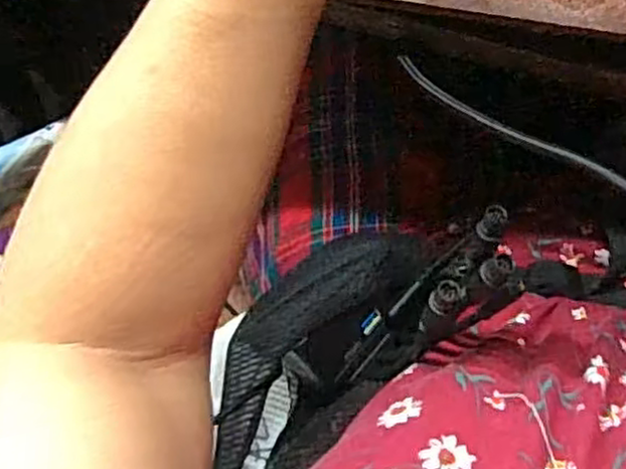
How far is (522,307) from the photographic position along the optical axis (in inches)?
14.01

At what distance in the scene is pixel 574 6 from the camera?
0.27 meters

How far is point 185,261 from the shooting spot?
0.870 ft

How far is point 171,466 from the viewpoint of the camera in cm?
24.4

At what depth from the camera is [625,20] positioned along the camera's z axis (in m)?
0.27

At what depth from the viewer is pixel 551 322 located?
34.5 cm

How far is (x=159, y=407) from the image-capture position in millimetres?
255

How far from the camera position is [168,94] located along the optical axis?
251mm

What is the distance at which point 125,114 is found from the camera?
0.25 metres

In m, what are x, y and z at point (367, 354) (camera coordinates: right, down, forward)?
(0.034, 0.063, 0.408)

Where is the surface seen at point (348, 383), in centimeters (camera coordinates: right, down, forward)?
(2.4, 7.8, 40.9)

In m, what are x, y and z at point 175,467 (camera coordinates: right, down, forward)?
(-0.039, 0.068, 0.246)
